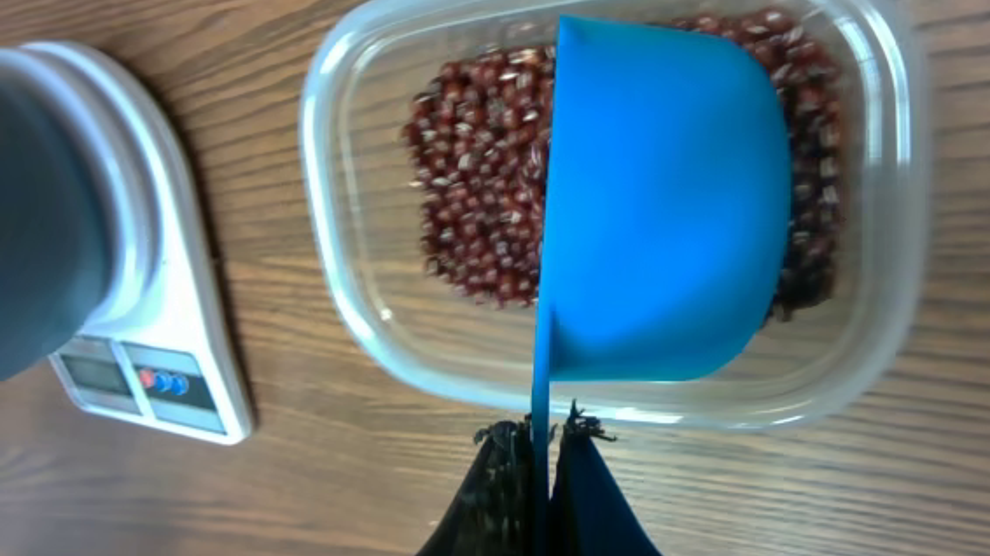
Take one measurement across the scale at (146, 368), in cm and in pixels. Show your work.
True size ~ 22.0 cm
Edge pixels: (63, 42), (162, 429)
Apparent size = sqrt((162 - 63)**2 + (429 - 42)**2) = 399 px
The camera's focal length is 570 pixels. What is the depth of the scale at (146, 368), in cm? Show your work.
Distance = focal length * true size / apparent size = 570 * 22.0 / 399 = 31.4 cm
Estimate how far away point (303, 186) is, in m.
0.269
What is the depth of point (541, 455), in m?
0.079
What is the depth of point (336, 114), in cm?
16.5
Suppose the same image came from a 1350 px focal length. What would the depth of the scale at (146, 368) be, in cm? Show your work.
Distance = focal length * true size / apparent size = 1350 * 22.0 / 399 = 74.4 cm
